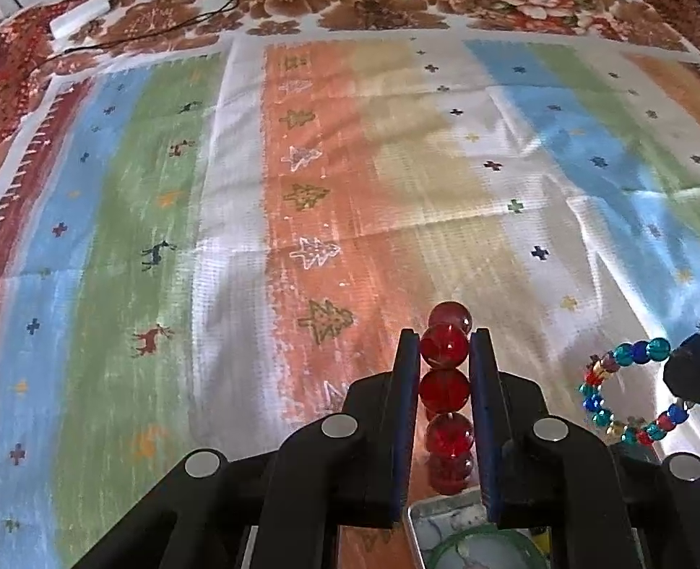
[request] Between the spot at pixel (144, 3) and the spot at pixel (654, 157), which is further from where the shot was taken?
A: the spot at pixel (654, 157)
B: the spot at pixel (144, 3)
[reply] B
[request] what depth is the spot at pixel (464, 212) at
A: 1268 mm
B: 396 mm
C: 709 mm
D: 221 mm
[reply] B
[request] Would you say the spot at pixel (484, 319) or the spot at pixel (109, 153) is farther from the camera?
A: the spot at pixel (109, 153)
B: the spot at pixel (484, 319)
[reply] A
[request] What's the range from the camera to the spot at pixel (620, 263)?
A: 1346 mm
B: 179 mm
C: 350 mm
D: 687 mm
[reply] C
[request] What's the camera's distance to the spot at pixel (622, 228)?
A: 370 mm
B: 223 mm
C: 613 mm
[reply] A
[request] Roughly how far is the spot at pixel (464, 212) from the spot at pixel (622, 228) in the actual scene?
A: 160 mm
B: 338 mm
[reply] A
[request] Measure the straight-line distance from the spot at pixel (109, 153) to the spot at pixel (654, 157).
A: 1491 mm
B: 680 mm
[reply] B
